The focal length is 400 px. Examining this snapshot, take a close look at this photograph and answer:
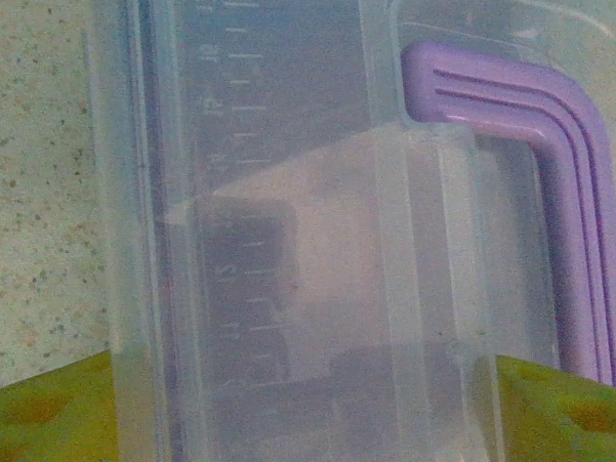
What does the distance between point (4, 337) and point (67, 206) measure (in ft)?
0.20

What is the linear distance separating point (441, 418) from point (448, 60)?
0.08m

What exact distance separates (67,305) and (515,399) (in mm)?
175

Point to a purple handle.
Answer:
[577, 187]

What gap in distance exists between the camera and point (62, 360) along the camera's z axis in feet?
0.56

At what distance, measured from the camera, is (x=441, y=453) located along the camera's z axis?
0.263 ft

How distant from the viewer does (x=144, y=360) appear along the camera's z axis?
7.5 cm

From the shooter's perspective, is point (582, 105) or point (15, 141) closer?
point (582, 105)

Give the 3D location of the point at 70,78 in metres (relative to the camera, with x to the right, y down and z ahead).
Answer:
(-0.107, -0.069, 0.178)

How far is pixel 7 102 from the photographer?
0.17 meters

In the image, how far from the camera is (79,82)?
17.9 cm

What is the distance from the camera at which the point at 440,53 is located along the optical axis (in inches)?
3.88

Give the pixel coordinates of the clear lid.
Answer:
(290, 239)

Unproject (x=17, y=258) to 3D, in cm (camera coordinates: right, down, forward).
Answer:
(-12.3, 1.2, 16.8)

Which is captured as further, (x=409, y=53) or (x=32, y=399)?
(x=409, y=53)

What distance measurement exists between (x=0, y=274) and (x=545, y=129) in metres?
0.21

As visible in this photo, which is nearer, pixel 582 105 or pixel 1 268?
pixel 582 105

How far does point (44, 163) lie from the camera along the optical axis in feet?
0.57

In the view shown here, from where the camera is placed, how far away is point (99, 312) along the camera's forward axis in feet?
0.58
